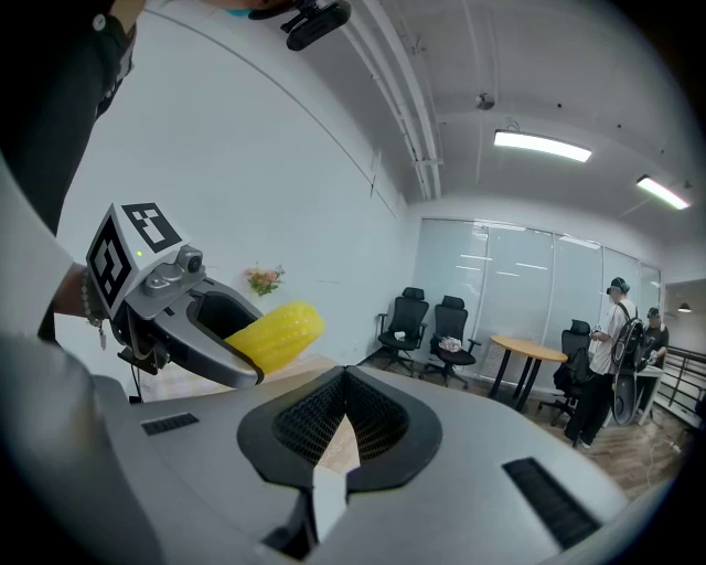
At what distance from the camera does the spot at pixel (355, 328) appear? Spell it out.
one hundred seventy-seven centimetres
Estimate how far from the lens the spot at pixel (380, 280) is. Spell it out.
two hundred eleven centimetres
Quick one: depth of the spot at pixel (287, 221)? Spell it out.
eighty-eight centimetres
